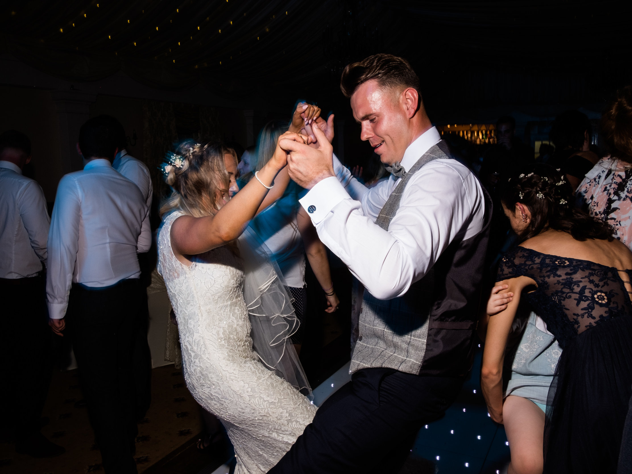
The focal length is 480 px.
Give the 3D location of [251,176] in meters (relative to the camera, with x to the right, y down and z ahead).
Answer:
(-0.39, -0.37, 2.94)

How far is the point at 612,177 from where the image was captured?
2.14 m

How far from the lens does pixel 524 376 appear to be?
5.63ft

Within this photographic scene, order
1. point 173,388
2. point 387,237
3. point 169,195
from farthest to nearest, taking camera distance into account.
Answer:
point 173,388, point 169,195, point 387,237

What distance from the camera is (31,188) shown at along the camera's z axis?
2621mm

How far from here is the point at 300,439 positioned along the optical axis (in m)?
1.34

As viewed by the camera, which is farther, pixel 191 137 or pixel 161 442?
pixel 191 137

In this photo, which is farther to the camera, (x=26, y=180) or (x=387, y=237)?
(x=26, y=180)

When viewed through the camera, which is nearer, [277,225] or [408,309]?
[408,309]

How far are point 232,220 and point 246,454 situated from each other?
0.91m

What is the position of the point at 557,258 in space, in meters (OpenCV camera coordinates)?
(0.78, 0.07, 1.54)

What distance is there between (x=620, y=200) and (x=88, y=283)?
2.45 m

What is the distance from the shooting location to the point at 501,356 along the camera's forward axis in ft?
5.17

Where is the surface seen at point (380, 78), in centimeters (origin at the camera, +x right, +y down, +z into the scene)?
(18, -45, 136)

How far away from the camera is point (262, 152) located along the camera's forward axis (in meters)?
2.52

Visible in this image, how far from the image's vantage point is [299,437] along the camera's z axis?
1.34 meters

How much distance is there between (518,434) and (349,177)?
1.24 metres

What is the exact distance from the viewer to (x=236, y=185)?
1.85m

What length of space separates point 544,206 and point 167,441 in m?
2.26

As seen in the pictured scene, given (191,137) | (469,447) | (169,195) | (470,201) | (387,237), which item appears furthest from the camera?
(191,137)

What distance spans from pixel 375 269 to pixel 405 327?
14.7 inches

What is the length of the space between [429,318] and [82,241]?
70.2 inches

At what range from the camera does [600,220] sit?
1.81 metres
